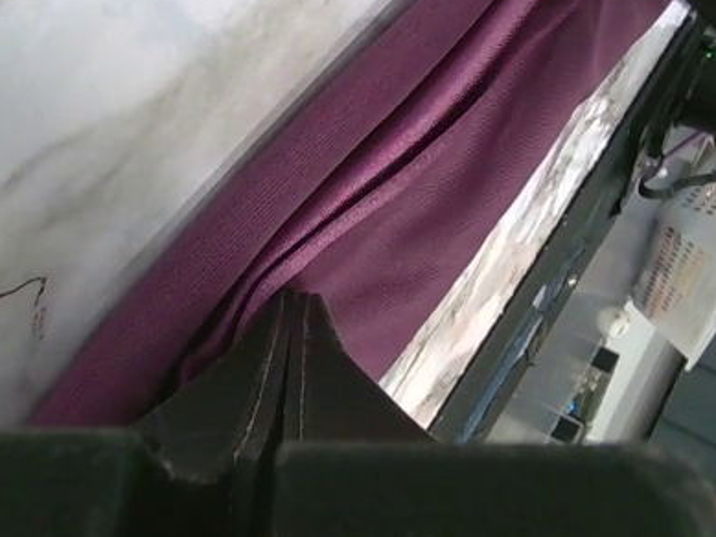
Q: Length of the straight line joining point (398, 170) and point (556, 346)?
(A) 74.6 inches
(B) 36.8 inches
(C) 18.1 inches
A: C
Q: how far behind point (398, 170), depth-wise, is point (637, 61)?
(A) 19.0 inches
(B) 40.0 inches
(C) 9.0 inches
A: C
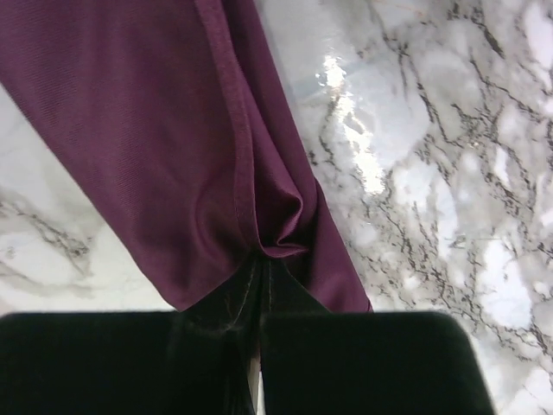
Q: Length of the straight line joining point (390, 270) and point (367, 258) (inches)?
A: 0.6 inches
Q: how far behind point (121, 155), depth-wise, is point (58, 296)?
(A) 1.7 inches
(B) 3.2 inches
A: A
